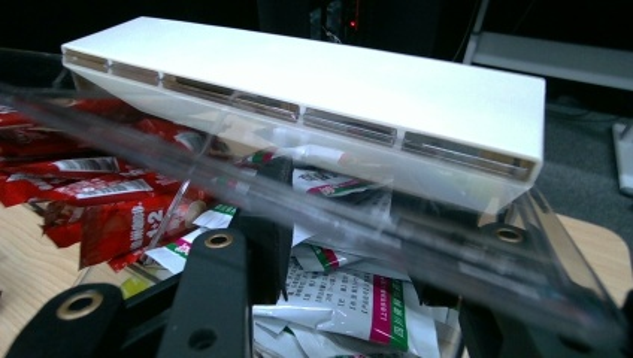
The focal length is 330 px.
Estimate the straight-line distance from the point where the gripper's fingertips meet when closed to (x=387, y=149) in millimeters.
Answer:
24

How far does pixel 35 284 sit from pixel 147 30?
337 mm

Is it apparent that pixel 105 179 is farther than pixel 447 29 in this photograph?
No

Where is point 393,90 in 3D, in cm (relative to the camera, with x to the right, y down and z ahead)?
(3.2, -3.7, 13.4)

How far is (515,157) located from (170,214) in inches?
5.52

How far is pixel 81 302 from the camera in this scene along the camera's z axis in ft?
0.192

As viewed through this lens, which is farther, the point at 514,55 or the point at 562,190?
the point at 514,55

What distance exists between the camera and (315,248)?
5.65 inches

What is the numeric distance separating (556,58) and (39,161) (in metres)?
1.858

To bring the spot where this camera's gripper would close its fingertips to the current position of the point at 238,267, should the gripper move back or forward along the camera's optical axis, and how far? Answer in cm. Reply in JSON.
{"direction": "back", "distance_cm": 5.0}

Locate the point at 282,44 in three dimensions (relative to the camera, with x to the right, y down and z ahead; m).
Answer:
(-0.019, -0.077, 0.186)

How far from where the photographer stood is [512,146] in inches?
4.06

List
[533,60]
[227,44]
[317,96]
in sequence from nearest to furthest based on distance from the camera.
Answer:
[317,96], [227,44], [533,60]

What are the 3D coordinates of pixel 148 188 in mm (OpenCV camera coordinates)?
(-79, 5, 154)

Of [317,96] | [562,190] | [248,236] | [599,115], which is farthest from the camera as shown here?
[599,115]

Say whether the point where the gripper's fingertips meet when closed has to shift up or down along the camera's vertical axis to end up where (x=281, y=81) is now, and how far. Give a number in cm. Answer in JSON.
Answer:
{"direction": "up", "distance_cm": 5.2}

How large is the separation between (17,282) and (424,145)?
1.568ft

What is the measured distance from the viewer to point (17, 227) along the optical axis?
1.399 ft

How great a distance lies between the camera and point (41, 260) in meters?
0.389

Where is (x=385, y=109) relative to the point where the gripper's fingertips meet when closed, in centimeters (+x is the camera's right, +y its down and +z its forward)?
(1.7, -3.2, 0.7)

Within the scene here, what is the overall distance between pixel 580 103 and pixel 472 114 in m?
2.135

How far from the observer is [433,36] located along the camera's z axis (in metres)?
1.404

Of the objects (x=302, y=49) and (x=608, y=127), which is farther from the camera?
(x=608, y=127)

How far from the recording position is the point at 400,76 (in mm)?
149

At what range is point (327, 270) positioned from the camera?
14.2cm

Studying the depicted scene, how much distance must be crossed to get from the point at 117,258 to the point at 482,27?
181.7 cm

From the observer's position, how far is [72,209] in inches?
5.22
